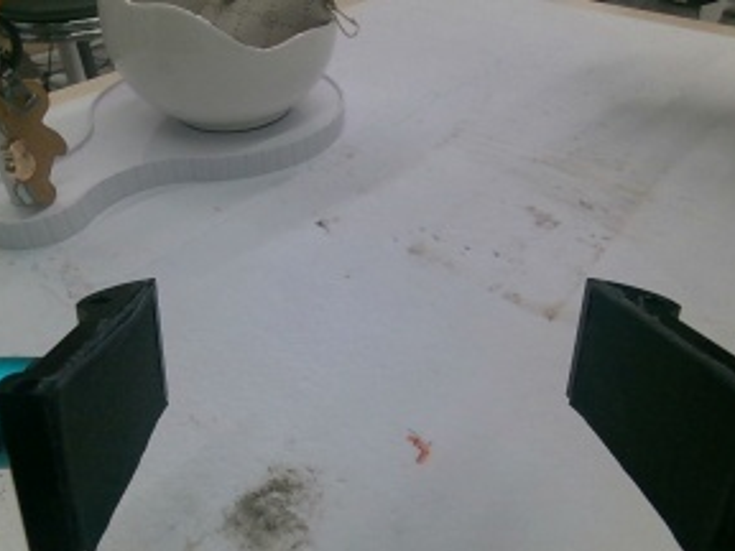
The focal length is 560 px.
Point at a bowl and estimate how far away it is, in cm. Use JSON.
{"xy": [223, 82], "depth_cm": 29.7}
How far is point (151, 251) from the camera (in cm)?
27.3
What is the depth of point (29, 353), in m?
0.222
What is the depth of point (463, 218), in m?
0.296
